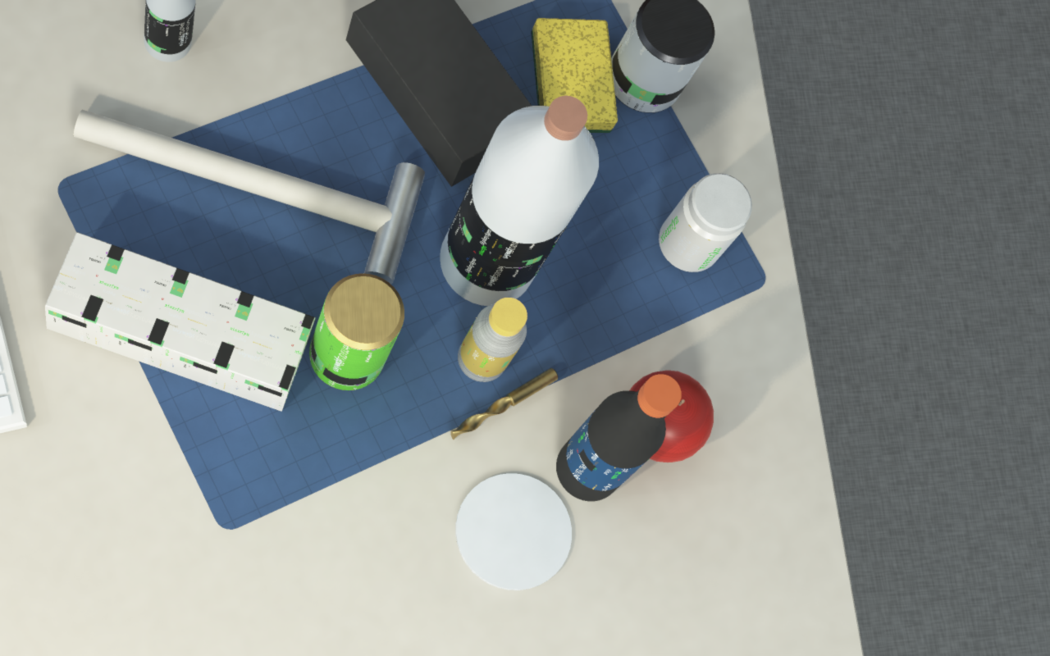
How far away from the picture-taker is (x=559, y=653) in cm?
158.1

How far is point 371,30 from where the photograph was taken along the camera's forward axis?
167.0 cm

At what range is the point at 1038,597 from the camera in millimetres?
2447

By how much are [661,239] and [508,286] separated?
17.2cm

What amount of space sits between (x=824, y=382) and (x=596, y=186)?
84.6cm

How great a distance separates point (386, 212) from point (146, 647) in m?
0.429

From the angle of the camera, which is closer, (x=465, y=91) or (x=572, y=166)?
(x=572, y=166)

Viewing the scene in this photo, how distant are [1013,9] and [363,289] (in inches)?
61.22

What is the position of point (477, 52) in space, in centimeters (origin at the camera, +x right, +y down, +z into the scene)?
(-4.3, -24.9, 168.6)

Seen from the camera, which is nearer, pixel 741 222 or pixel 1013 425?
pixel 741 222

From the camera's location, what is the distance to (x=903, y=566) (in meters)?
2.420

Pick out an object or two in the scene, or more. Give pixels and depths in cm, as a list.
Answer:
- coaster (513, 531): 160.3 cm

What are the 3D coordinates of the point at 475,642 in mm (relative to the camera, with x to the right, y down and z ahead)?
(-42, 265, 1569)

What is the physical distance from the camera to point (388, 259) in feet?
5.361

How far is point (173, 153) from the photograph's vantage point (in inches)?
63.99

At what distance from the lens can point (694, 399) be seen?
160.3 centimetres

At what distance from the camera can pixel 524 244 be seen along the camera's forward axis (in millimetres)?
1528

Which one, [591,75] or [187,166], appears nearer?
[187,166]
